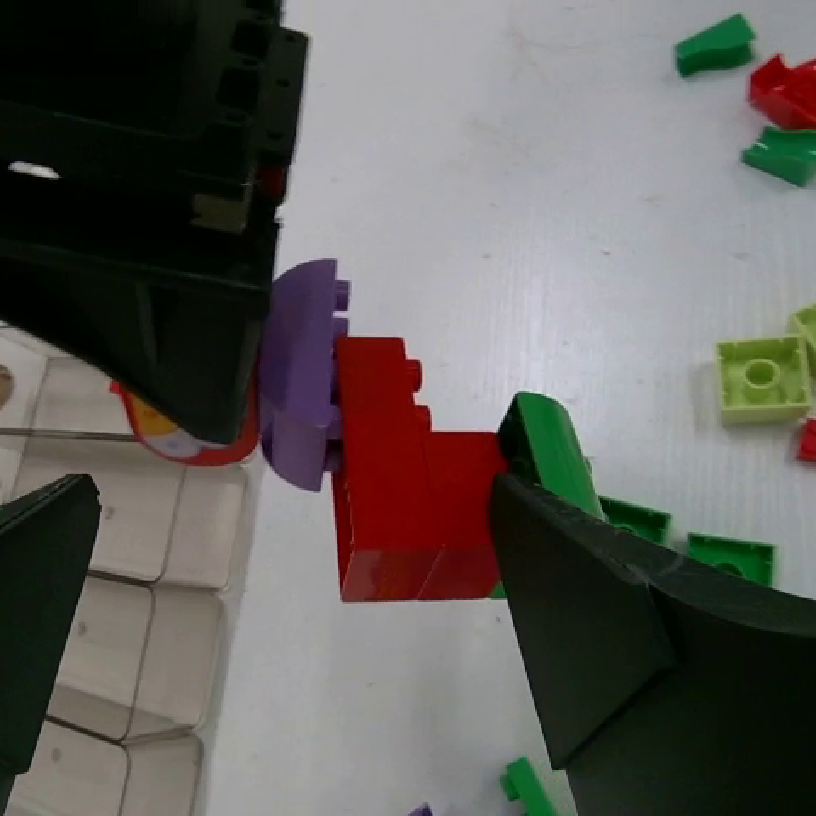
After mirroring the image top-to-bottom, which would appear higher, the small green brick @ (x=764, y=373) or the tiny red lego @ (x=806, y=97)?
The small green brick
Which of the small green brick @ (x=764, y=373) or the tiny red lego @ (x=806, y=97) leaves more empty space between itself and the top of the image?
The small green brick
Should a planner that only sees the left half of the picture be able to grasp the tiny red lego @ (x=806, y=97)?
No
